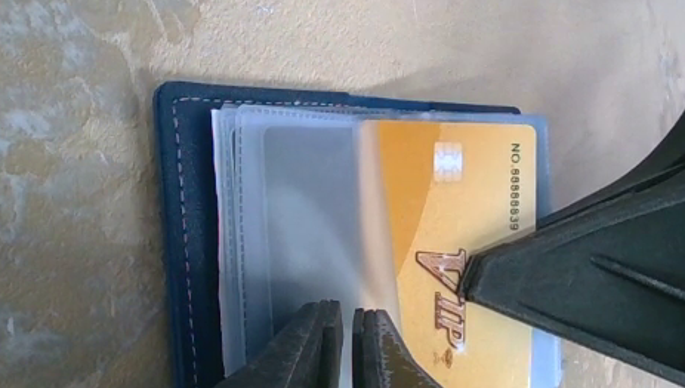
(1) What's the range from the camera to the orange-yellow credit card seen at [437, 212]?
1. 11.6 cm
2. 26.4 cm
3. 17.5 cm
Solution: 3. 17.5 cm
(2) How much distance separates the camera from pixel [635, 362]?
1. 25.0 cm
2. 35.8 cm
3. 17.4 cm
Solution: 3. 17.4 cm
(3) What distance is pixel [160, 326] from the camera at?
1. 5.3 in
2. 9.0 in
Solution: 1. 5.3 in
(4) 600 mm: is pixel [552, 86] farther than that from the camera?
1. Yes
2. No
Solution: 2. No
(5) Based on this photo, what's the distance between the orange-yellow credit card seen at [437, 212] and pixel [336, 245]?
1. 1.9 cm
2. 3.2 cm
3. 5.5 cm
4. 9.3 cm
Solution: 2. 3.2 cm
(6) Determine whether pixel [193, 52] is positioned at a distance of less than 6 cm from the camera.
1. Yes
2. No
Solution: 2. No
